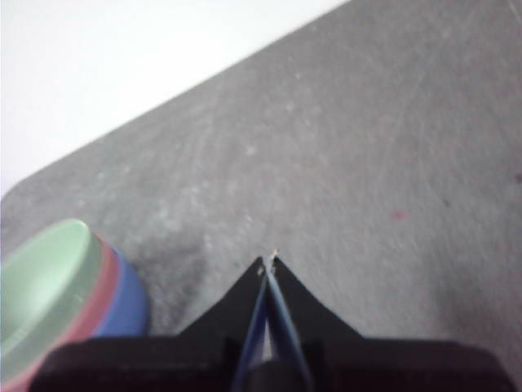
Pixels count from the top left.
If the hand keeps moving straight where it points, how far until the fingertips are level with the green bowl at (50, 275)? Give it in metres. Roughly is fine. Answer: 0.21 meters.
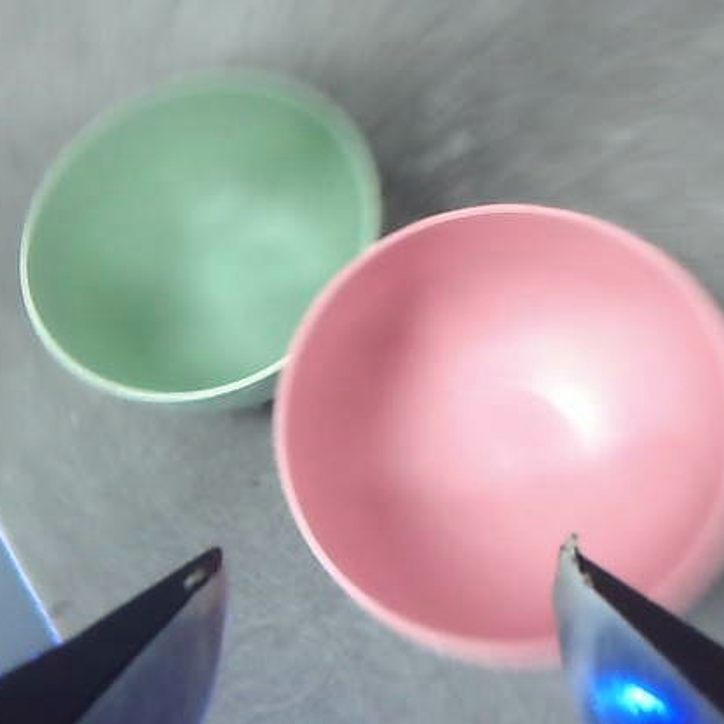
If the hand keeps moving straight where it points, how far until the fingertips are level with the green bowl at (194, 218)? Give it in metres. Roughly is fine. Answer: 0.28 meters.
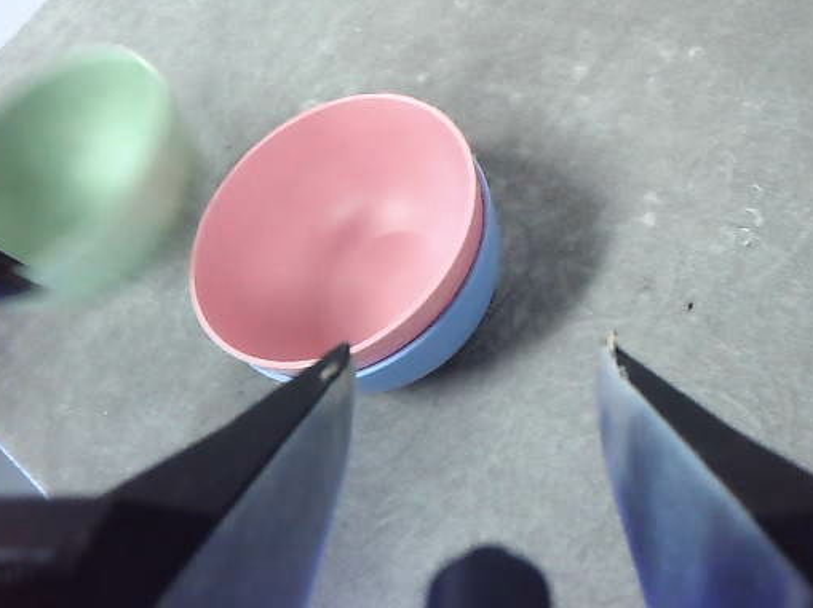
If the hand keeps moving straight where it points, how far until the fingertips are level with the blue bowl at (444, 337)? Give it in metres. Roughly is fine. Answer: 0.17 meters.
